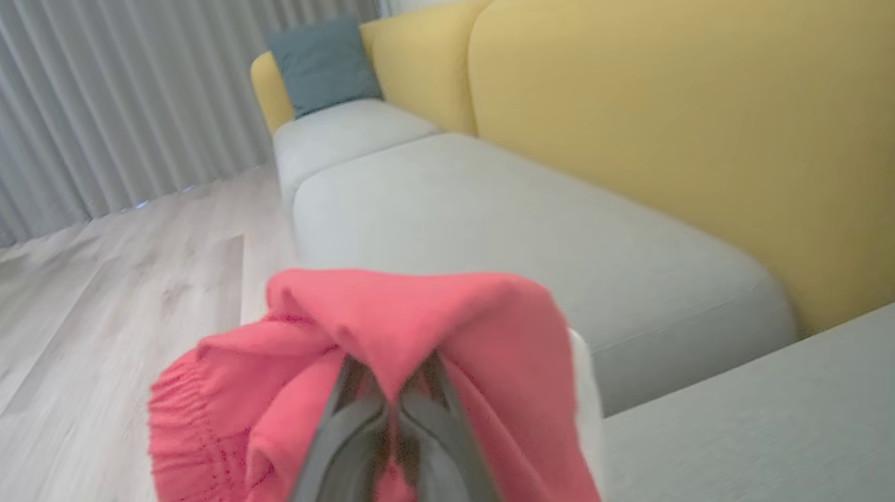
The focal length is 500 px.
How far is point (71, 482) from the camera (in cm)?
111.7
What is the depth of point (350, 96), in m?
2.493
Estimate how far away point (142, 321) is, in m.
1.751
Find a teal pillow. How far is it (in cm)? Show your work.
Pixel: (328, 74)
Edges: (282, 80), (365, 55)
Size in pixels = √((365 - 282)² + (80 - 55)²) = 87 px
True size ≈ 43.8 cm
Distance = focal length · true size / size in pixels = 500 · 43.8 / 87 = 251.7 cm
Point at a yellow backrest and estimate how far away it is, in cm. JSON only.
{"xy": [781, 82], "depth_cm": 55.9}
